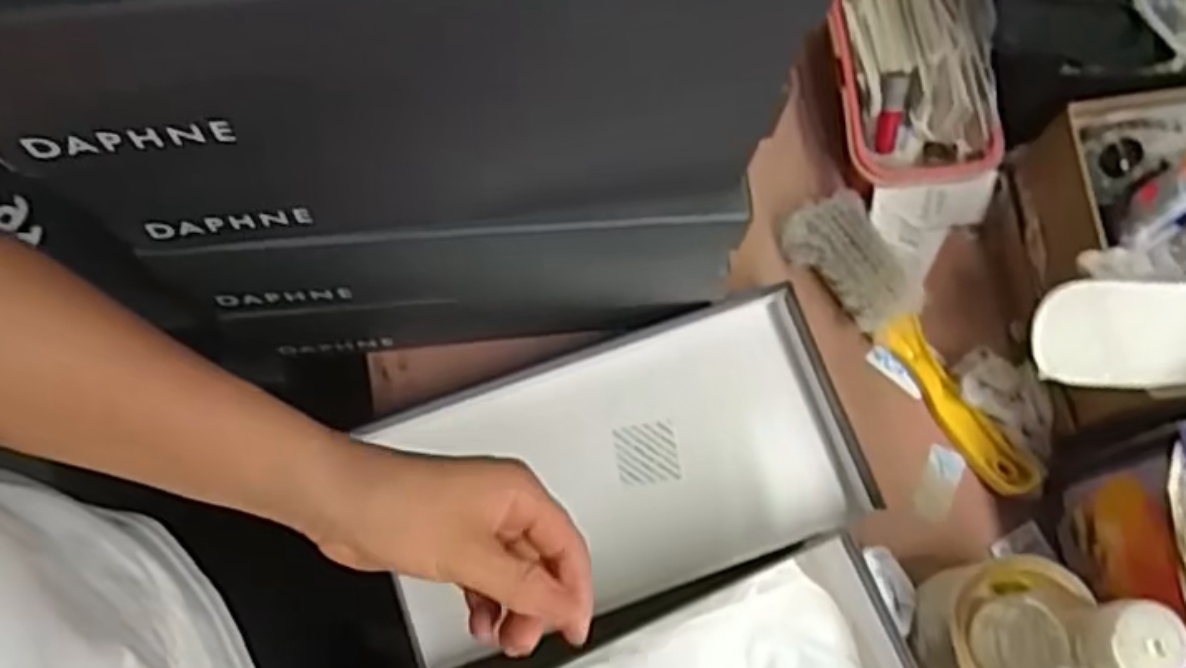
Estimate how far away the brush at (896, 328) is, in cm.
65.7
